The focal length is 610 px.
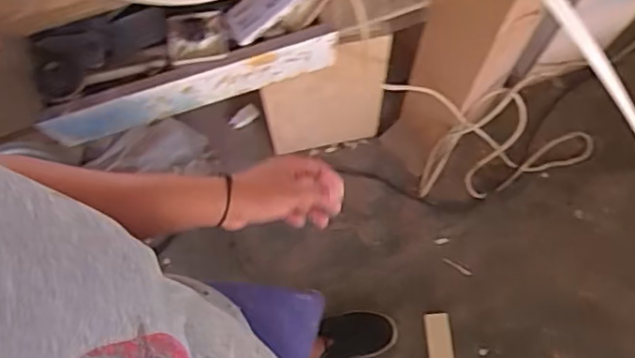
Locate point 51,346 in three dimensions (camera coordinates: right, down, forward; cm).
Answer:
(-11.2, 7.1, 25.8)

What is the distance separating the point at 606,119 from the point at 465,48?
0.604 metres

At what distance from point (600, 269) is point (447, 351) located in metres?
0.428

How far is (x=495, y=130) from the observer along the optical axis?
140.6 centimetres

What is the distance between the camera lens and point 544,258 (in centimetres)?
147.8

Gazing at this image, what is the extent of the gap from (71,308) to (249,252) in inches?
52.59

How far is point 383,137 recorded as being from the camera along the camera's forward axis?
158.8cm

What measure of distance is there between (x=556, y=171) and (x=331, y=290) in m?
0.637

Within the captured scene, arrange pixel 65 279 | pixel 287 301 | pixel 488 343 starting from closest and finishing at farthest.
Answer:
pixel 65 279, pixel 287 301, pixel 488 343

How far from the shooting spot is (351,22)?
3.164 ft

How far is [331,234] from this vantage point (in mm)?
1532

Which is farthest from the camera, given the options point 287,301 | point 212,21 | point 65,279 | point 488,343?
point 488,343

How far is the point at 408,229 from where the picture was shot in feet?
4.822

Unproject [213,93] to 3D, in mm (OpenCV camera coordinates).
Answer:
(-170, -140, 995)

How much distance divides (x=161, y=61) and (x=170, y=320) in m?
0.646

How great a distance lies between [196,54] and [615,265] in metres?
1.122

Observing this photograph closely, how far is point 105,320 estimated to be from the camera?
0.957 feet

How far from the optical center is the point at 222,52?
92.2cm

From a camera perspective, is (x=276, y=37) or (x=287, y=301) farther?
(x=276, y=37)

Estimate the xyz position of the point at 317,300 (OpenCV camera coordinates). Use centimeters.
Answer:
(0.1, 18.7, 94.3)

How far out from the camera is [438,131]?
150.7 cm

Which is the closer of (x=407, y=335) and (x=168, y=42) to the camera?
(x=168, y=42)
